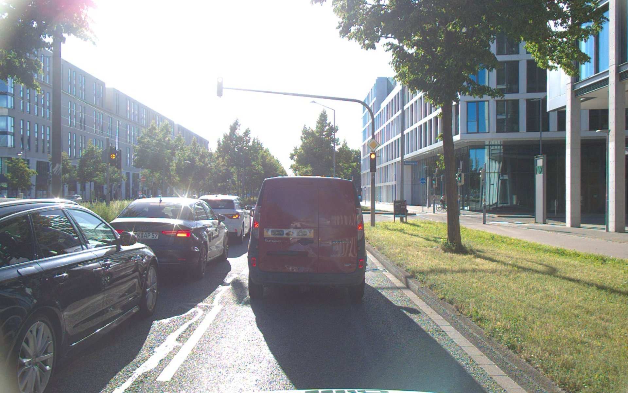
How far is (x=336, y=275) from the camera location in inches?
292

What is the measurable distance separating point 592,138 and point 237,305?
4866cm

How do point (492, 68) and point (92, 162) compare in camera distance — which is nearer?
point (492, 68)

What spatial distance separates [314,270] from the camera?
24.4 ft

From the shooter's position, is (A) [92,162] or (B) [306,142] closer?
(B) [306,142]

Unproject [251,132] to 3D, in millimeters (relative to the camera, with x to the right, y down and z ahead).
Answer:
(-8801, -7569, 68884)

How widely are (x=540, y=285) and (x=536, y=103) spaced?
146 ft

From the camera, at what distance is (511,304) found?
22.4 ft

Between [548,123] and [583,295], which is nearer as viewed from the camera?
[583,295]

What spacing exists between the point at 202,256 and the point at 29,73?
9.60 m

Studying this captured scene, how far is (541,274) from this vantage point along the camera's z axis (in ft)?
31.5

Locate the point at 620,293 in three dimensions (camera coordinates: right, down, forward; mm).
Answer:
(4488, 1429, 7872)

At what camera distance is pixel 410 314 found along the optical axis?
7086 mm

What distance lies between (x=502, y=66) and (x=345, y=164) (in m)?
55.6

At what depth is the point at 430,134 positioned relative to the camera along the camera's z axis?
206ft

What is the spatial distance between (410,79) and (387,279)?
630 centimetres

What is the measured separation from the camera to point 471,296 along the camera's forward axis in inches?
287

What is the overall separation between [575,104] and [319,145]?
3988 centimetres

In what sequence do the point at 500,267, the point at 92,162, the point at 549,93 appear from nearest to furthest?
the point at 500,267, the point at 549,93, the point at 92,162

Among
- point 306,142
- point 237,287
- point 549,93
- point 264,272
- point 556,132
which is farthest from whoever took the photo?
point 306,142

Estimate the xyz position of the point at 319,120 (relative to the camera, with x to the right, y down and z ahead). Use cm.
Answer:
(2, -899, 6836)

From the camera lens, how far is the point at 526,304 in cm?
693

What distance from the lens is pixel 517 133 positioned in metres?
48.5
